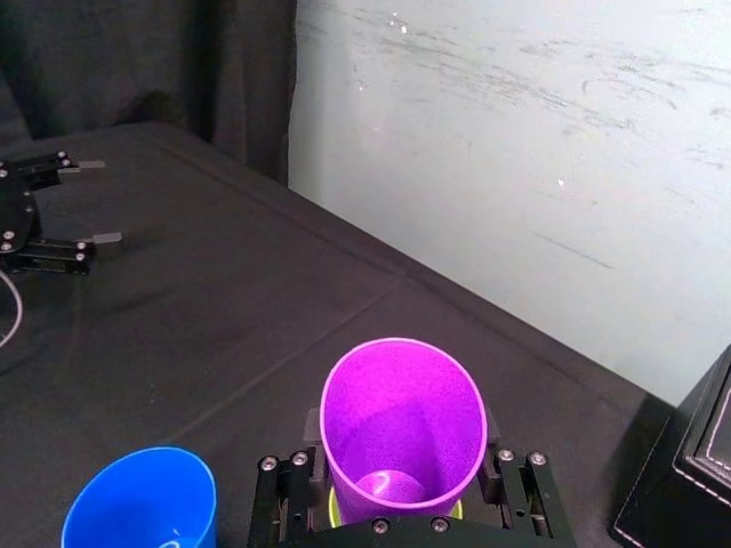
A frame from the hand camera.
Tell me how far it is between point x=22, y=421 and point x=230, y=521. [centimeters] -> Looks like 17.3 cm.
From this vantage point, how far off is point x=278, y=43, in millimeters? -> Point x=278, y=43 sits about 741 mm away.
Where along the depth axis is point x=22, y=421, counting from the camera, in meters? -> I'd say 0.318 m.
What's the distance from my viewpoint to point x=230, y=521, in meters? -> About 0.279 m from the camera.
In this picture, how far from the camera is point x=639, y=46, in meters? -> Estimated at 0.505 m.
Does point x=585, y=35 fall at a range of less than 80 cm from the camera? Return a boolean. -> True
